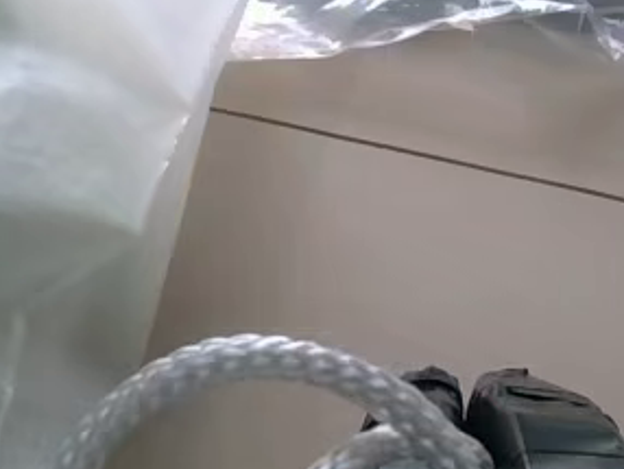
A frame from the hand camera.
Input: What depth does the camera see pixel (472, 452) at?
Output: 6.9 cm
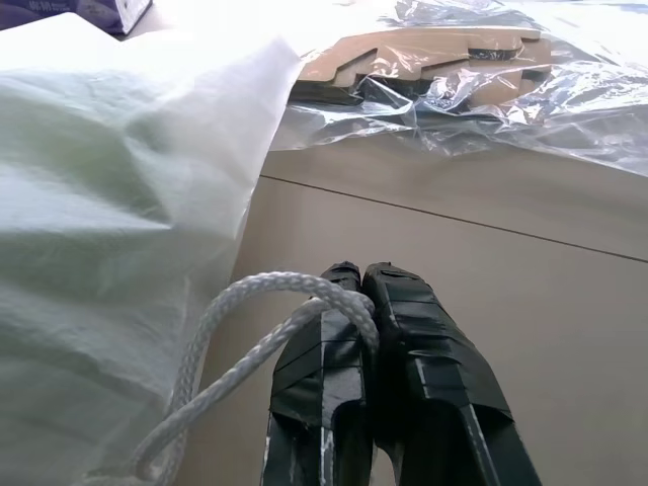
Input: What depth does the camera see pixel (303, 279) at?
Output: 7.0 cm
